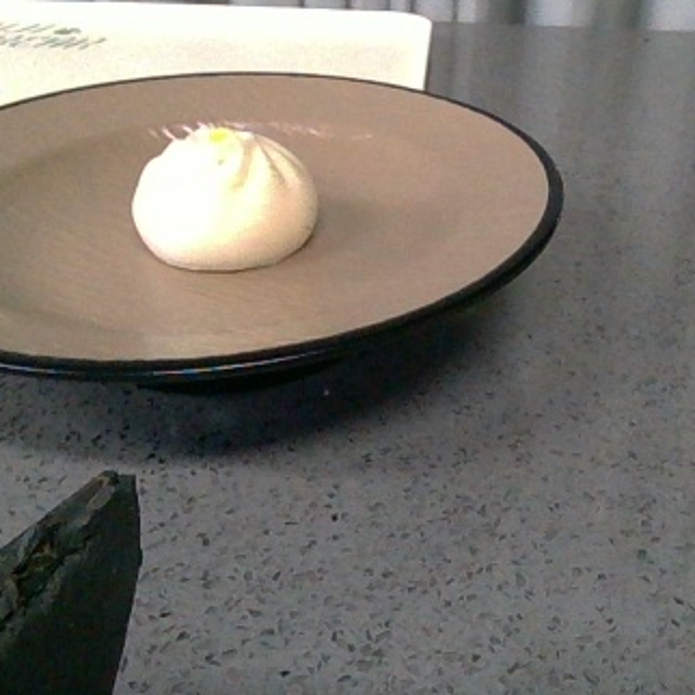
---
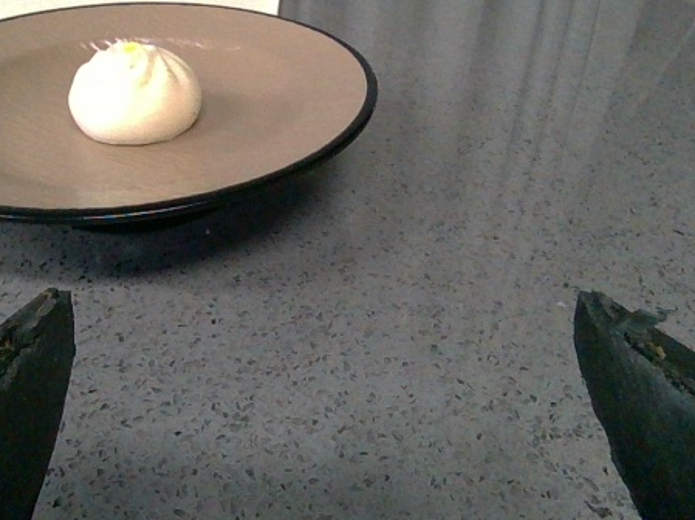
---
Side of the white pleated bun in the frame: left.
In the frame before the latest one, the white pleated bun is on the left.
